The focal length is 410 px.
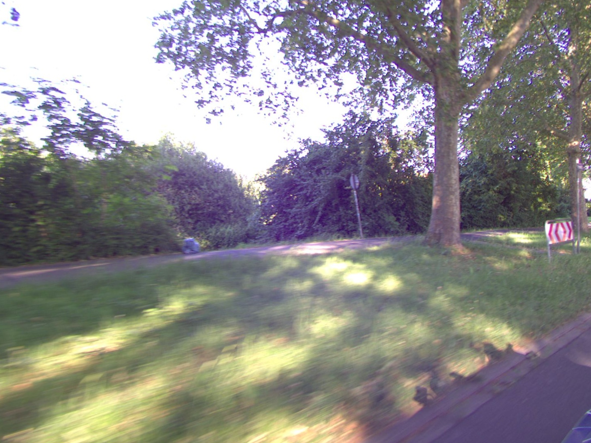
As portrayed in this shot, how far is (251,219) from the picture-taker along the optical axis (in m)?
22.8

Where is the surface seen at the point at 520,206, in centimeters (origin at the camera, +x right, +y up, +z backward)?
(1687, 107, -3140)

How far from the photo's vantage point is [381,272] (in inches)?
305

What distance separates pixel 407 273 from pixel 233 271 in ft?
10.6

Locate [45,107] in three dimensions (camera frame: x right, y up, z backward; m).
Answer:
(-6.32, 2.77, -9.89)

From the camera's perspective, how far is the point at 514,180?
2989 cm

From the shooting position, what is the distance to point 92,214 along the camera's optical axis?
1017 centimetres

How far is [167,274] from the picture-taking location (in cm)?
659

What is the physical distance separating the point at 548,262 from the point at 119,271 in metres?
9.15

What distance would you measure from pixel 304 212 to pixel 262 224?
88.2 inches

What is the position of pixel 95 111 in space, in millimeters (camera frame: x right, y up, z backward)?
(-5198, 2757, -10240)

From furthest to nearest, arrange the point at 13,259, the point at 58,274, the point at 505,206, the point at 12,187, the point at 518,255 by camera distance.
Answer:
the point at 505,206 → the point at 518,255 → the point at 12,187 → the point at 13,259 → the point at 58,274

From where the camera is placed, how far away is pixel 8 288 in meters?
5.78

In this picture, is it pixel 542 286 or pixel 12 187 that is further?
pixel 12 187

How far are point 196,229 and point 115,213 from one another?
9.84m

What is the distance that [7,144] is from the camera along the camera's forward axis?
9492 millimetres

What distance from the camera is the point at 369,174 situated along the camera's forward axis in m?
19.7

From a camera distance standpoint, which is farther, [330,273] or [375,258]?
[375,258]

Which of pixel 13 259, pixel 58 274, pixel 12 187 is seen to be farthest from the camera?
pixel 12 187

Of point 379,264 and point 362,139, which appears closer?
point 379,264

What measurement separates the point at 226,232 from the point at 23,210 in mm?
12776

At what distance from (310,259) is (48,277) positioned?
4.95m

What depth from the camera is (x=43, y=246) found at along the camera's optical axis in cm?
939
